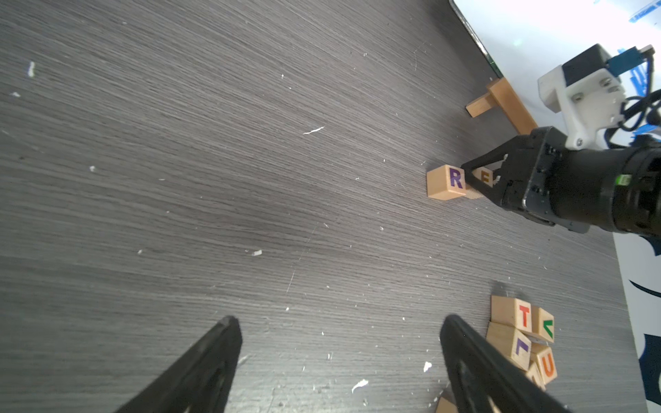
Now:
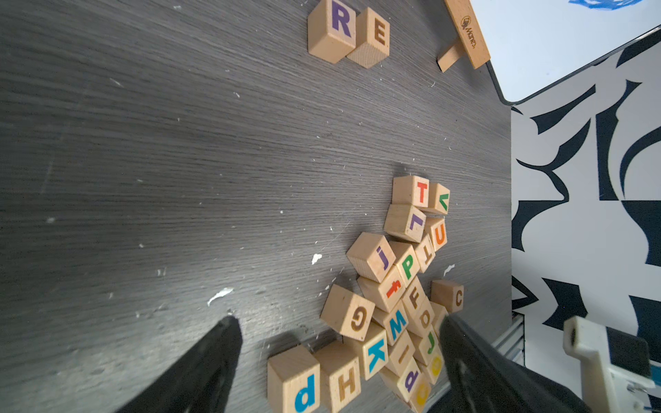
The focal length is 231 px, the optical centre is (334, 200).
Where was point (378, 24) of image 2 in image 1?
[484, 174]
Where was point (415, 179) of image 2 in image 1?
[517, 301]
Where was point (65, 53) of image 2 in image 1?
[308, 211]
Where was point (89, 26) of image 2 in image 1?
[319, 195]
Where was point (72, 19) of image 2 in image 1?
[313, 193]
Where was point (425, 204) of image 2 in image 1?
[528, 329]
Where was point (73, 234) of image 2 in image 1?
[294, 319]
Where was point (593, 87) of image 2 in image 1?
out of view
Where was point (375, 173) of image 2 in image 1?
[475, 290]
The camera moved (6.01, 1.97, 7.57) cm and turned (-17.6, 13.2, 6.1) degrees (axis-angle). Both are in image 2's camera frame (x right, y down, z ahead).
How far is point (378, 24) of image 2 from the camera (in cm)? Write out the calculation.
Match in image 1: (484, 174)
Lens distortion: small, but non-square pixels can throw off triangulation
Depth ≈ 21.1 cm
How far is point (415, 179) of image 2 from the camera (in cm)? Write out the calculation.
Match in image 1: (517, 301)
Lens distortion: small
Without the rotation = (517, 301) rotated by (17.6, -13.2, -6.1) degrees = (439, 203)
Shift in x = 439 − 415 = 24 px
Pixels from centre = 439 − 334 = 105 px
Depth = (focal length × move right − pixels from centre × move ahead) ÷ shift = (231 × 6.01 − 105 × 7.57) ÷ 24 = (1388.31 − 794.85) ÷ 24 = 593.46 ÷ 24 = 24.7 cm
